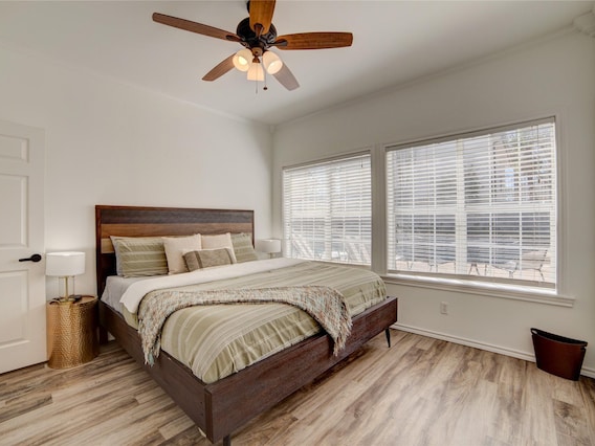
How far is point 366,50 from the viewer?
2.69m

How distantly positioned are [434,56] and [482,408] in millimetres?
2973

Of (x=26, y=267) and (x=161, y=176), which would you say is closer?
(x=26, y=267)

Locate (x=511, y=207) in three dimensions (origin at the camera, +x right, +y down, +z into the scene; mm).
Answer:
(2007, -142, 2735)

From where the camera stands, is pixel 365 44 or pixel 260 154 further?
pixel 260 154

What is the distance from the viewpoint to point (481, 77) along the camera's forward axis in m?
2.87

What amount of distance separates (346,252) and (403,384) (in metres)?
1.96

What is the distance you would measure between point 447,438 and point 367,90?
3386mm

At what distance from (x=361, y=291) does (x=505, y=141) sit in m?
1.98

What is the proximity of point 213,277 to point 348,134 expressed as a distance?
2.54 m

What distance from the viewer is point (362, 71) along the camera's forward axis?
307cm

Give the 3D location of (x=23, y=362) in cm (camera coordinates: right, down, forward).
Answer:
(-239, 122, 251)

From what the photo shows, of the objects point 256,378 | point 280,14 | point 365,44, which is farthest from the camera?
point 365,44

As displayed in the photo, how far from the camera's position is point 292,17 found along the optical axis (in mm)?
2219

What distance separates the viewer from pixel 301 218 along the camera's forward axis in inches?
180

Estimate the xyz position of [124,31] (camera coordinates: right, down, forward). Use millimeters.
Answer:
(-1428, -1572, 2371)

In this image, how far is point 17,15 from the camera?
2178 mm

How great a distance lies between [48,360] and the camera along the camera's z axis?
259cm

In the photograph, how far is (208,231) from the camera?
390 cm

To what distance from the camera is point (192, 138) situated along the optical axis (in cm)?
381

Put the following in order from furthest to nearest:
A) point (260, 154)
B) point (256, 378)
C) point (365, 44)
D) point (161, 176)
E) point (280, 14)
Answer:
point (260, 154), point (161, 176), point (365, 44), point (280, 14), point (256, 378)

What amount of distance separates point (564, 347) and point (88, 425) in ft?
11.3

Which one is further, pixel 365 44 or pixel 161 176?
pixel 161 176
